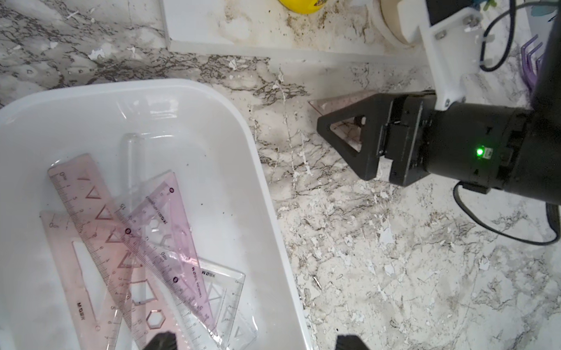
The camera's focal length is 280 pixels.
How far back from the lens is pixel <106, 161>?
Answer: about 8.3 inches
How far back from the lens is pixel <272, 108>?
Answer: about 11.7 inches
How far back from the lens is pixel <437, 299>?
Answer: about 14.1 inches
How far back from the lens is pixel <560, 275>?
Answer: about 19.6 inches
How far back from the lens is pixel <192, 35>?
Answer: about 10.0 inches
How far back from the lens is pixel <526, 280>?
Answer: about 17.8 inches
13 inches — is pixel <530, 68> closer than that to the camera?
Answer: no
